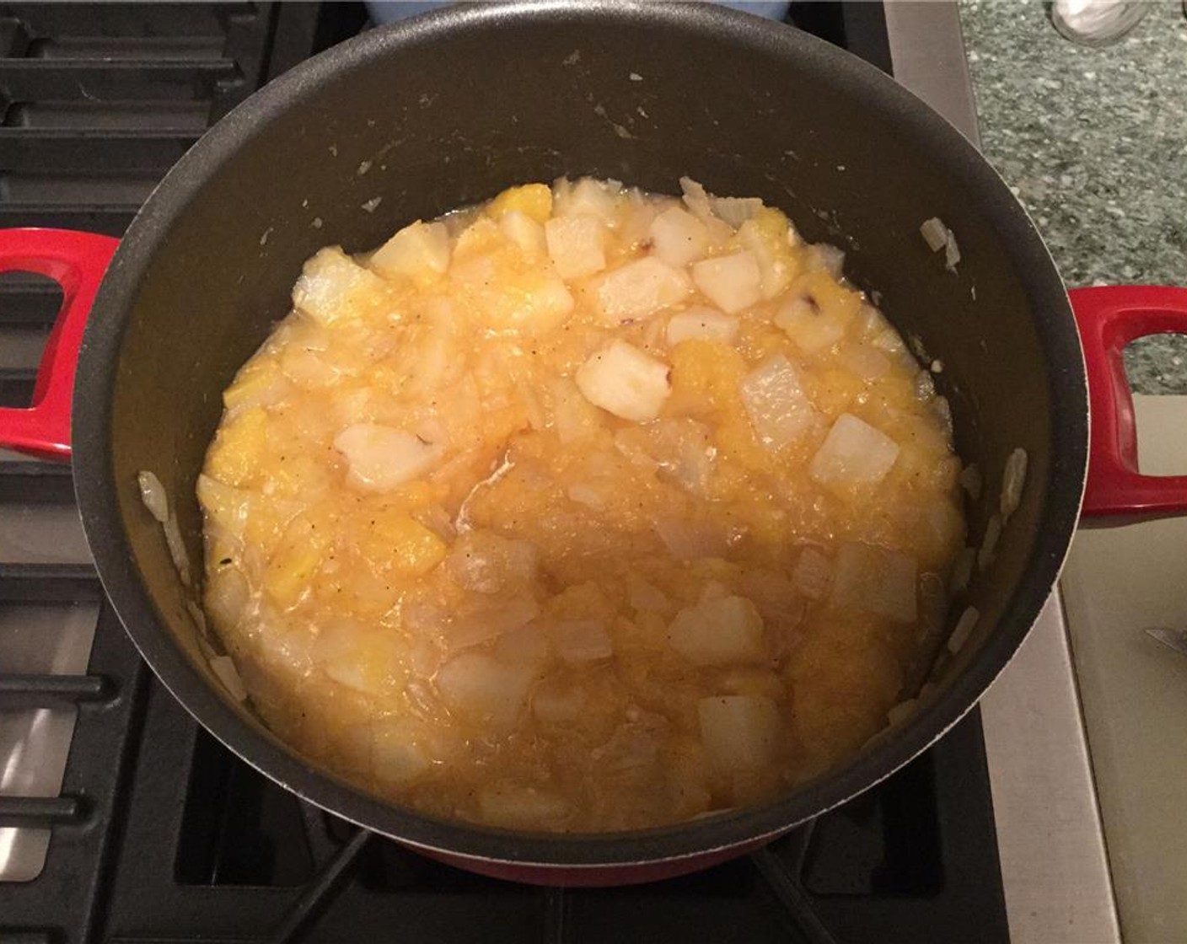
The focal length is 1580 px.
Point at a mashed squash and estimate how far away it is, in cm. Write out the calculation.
Location: (578, 512)
Endpoints: (210, 536), (958, 488)
Apparent span = √((958 - 210)² + (536 - 488)²) = 750 px
Actual span ≈ 23.0 cm
Depth = focal length · actual span / apparent span = 1580 · 23.0 / 750 = 48.5 cm
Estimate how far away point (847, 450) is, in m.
0.489
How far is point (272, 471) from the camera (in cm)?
49.6
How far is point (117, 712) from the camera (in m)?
0.449
